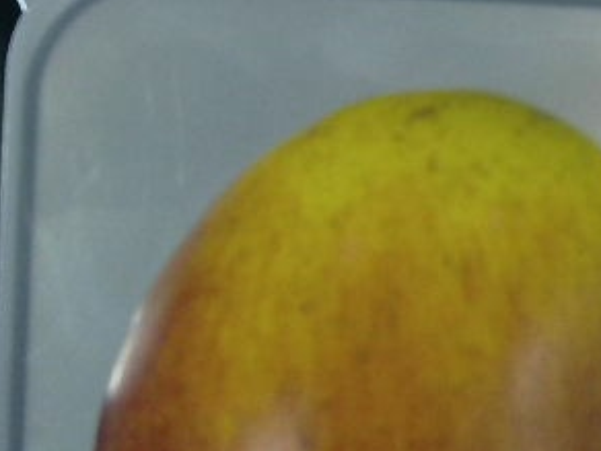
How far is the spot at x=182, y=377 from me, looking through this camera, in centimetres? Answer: Somewhere near 11.4 centimetres.
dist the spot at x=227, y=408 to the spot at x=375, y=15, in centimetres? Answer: Just about 6.6 centimetres.
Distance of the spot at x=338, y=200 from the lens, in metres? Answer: Roughly 0.118 metres.
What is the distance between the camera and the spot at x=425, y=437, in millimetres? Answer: It's about 105 millimetres away.
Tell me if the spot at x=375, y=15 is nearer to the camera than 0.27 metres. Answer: yes
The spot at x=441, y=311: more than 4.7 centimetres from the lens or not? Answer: yes
